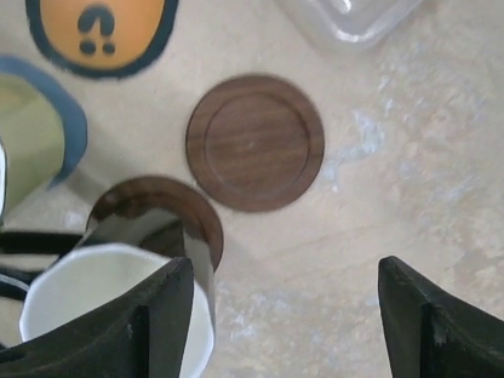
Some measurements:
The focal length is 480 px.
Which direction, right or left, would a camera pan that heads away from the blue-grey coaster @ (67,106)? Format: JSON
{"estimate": "right"}
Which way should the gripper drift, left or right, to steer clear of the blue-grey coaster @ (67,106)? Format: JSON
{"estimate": "right"}
